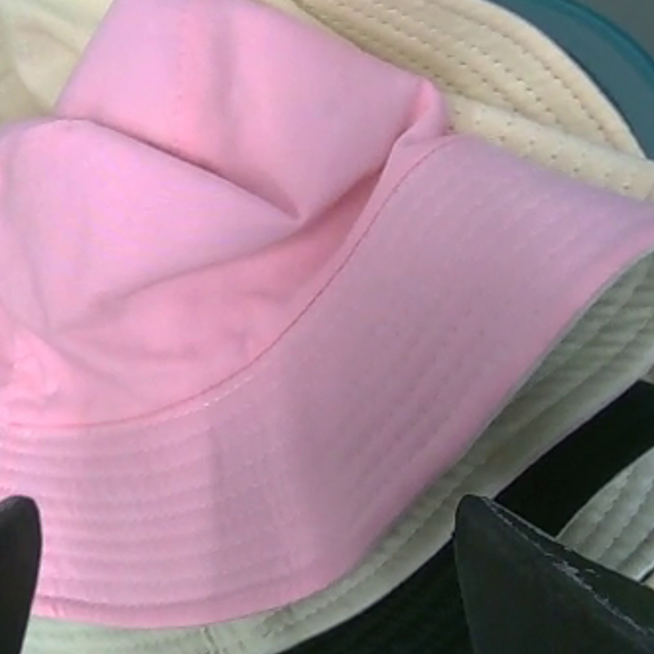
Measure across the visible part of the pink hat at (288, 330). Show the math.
Real span ~ 15.6 cm
Edge pixels: (142, 625), (416, 74)
Span in the image = sqrt((416 - 142)**2 + (625 - 74)**2) = 615 px
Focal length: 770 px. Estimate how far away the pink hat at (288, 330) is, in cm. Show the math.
Depth = focal length * real span / span in the image = 770 * 15.6 / 615 = 19.5 cm
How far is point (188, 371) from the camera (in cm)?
20.7
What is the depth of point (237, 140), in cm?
19.0
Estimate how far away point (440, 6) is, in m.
0.180
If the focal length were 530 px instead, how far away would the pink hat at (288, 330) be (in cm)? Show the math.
Depth = focal length * real span / span in the image = 530 * 15.6 / 615 = 13.4 cm
